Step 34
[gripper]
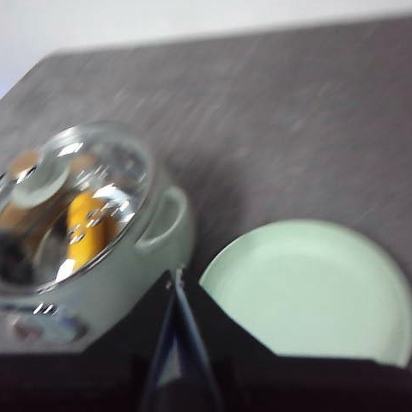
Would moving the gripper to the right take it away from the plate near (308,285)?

No

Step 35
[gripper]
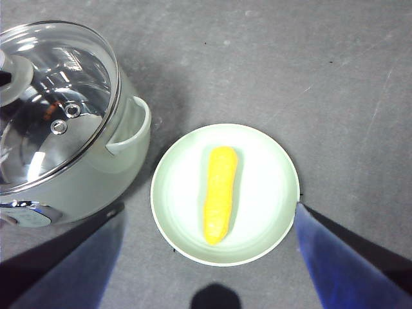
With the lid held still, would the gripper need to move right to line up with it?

No

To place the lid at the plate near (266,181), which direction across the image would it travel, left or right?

Right

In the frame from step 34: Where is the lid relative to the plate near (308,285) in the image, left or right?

Left

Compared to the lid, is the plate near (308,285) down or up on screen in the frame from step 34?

Down

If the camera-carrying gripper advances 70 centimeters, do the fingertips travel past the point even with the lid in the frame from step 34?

Yes

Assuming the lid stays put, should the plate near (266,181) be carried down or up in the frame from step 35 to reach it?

Up

